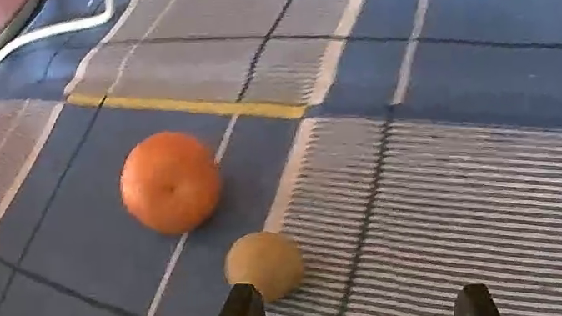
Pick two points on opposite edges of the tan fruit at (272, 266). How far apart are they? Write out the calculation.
Physical span ≈ 2.7 cm
Opposite edges: (232, 246), (302, 281)
Span in the image = √((302 − 232)² + (281 − 246)²) = 78 px
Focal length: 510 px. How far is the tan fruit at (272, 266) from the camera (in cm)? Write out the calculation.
Distance from the camera = focal length × physical span ÷ span in the image = 510 × 2.7 ÷ 78 = 17.7 cm
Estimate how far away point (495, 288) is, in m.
0.165
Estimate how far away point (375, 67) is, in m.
0.236
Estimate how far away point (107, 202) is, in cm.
22.8
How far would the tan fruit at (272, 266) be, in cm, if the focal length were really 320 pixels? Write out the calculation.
Distance from the camera = focal length × physical span ÷ span in the image = 320 × 2.7 ÷ 78 = 11.1 cm
